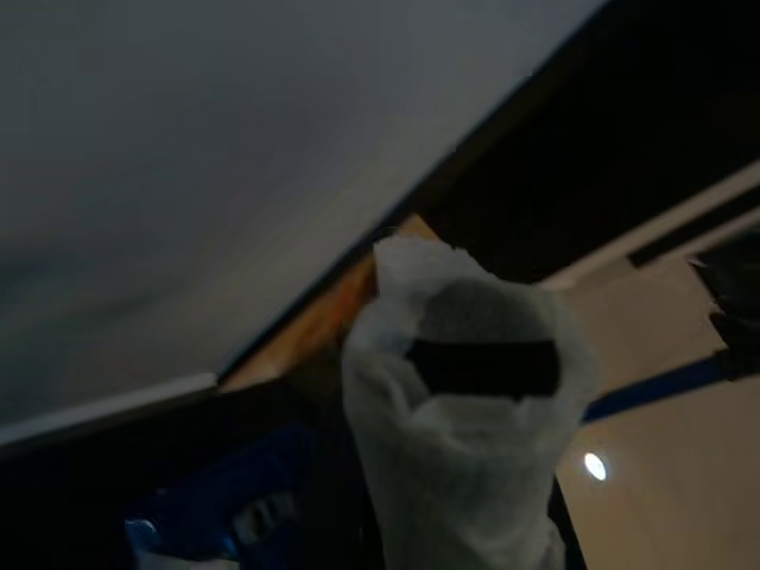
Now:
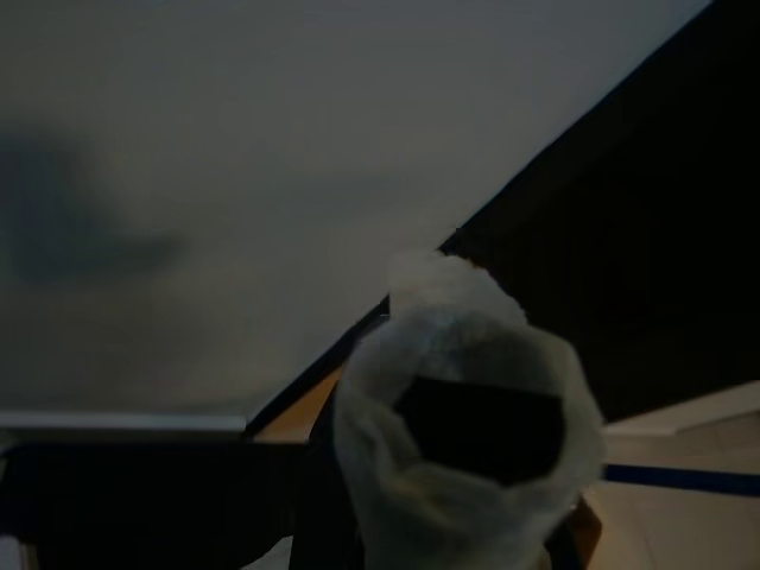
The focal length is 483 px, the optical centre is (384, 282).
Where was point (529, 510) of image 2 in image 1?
on the gripper
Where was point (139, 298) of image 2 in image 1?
[147, 273]
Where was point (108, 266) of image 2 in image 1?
[121, 241]
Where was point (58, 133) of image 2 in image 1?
[109, 60]
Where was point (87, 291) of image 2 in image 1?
[84, 278]
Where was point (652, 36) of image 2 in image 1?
out of view
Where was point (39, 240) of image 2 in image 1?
[36, 225]
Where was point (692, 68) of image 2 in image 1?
out of view
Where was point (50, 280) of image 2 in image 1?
[37, 275]
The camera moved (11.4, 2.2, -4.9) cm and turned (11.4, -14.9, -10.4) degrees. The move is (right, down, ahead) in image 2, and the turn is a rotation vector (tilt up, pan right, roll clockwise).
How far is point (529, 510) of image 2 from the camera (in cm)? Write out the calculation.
Same point in image 1: it moves with the camera, so can't triangulate
Depth ~ 7.5 cm
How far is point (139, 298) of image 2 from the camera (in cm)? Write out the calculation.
Same point in image 1: (147, 273)
Lens distortion: small
With the camera's turn undone = (147, 273) rotated by (-11.4, 14.9, 10.4) degrees = (283, 338)
Shift in x = 283 - 139 = 144 px
Pixels from centre = 283 - 384 = -101 px
Depth = (focal length * move right - pixels from centre * move ahead) / shift = (483 * 11.4 - (-101) * (-4.9)) / 144 = (5506.2 - 494.9) / 144 = 5011.3 / 144 = 34.8 cm
